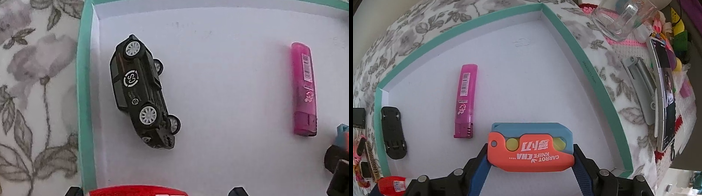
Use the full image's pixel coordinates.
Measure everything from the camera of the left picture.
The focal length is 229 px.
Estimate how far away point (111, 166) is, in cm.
14.7
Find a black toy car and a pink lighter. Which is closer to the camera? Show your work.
Black toy car: pixel (143, 93), depth ≈ 12.4 cm
Pink lighter: pixel (303, 87), depth ≈ 14.5 cm
Compare the depths: 12.4 < 14.5
Closer to the camera: black toy car
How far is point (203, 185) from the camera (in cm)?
14.2
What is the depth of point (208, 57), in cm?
16.4
